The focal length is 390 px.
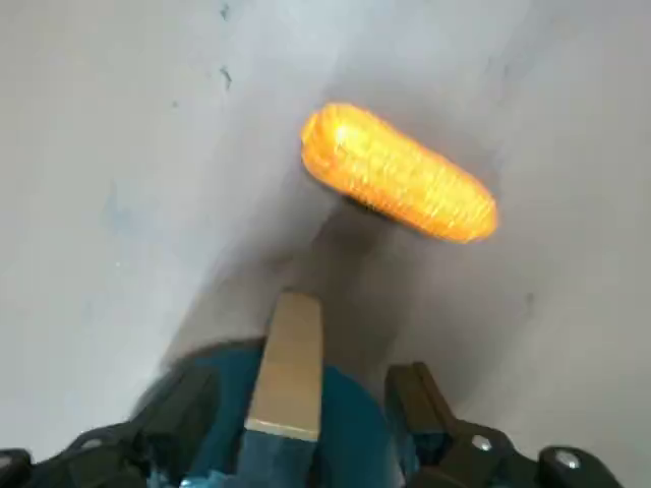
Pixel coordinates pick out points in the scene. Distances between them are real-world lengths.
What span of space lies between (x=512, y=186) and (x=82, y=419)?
39.7 centimetres

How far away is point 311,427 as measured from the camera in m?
0.185

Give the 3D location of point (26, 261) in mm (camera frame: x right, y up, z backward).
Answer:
(-220, -10, -284)

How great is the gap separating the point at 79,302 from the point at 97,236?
6.0cm

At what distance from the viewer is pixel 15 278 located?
289 millimetres

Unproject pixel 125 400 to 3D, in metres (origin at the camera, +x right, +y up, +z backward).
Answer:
(-0.174, -0.130, -0.334)

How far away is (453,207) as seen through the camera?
0.747 ft

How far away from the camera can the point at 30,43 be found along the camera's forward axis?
0.229 meters

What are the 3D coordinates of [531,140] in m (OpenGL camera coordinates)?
(0.129, 0.068, -0.249)

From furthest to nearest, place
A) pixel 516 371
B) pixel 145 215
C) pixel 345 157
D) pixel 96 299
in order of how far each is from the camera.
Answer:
pixel 516 371
pixel 96 299
pixel 145 215
pixel 345 157

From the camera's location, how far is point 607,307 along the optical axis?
0.968 feet

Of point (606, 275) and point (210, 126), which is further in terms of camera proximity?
point (606, 275)

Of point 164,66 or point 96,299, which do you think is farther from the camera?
point 96,299

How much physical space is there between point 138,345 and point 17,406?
133 millimetres

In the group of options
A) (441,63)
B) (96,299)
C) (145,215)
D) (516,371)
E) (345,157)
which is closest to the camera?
(345,157)

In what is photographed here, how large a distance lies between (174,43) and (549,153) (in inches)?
9.49

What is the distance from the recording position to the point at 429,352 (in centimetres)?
31.3

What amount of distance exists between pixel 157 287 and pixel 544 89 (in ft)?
0.959

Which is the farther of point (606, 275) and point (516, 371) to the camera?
point (516, 371)

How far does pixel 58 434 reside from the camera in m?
0.350

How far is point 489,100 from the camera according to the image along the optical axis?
0.786 ft

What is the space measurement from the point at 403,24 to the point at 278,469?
0.814 feet

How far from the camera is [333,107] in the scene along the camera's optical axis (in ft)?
0.702
